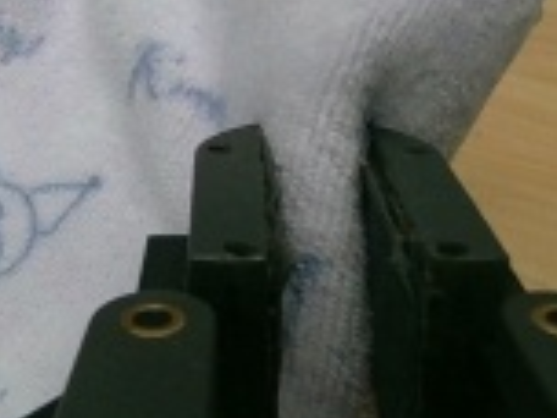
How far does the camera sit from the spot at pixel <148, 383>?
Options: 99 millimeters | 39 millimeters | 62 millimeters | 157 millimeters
62 millimeters
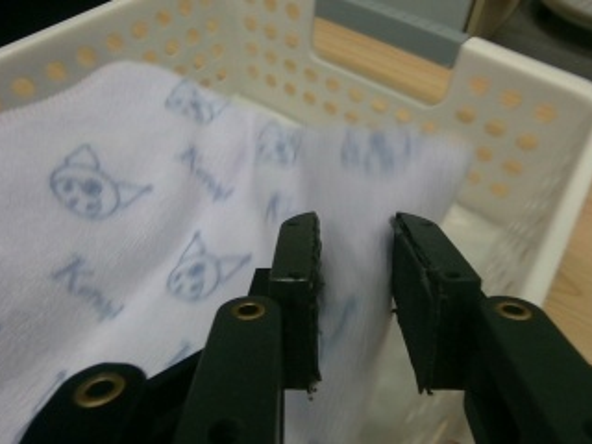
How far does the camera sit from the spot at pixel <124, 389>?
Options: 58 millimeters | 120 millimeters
58 millimeters
